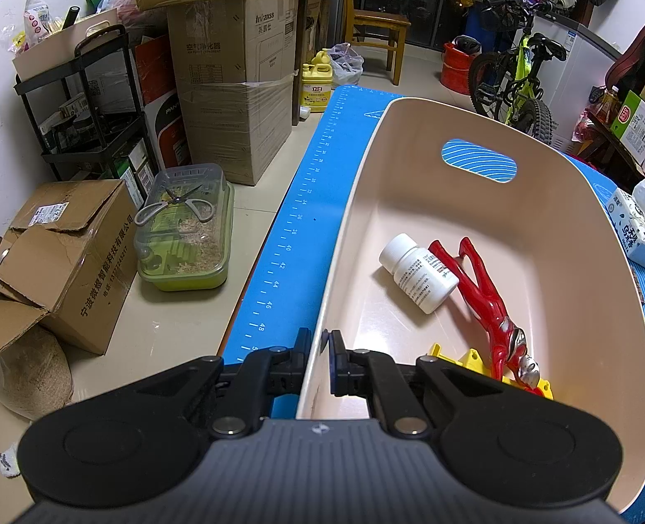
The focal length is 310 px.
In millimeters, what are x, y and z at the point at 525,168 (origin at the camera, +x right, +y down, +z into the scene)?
(196, -90, 242)

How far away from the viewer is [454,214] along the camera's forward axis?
0.297 m

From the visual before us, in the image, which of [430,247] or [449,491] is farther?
[430,247]

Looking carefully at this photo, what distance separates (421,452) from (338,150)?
36.1 centimetres

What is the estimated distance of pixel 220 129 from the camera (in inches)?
32.45

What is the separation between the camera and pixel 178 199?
695 mm

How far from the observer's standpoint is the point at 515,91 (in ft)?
2.497

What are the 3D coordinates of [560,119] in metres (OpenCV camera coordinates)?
(1.132, -0.676, 1.027)

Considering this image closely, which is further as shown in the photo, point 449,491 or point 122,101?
point 122,101

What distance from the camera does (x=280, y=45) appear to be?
2.511 feet

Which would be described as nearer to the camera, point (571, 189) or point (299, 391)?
point (299, 391)

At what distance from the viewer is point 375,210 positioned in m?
0.289

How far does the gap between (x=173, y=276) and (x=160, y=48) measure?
63.6cm

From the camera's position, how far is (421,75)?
1.842m

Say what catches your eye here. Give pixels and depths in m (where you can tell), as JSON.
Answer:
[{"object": "black shelf", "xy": [84, 115]}, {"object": "red figure toy", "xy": [492, 305], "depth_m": 0.208}, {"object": "white pill bottle", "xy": [420, 273], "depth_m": 0.222}, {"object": "beige bin", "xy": [354, 207]}, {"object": "bicycle", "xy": [515, 82], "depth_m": 0.765}]

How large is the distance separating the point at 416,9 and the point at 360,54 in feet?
3.151

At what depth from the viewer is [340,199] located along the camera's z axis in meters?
0.309
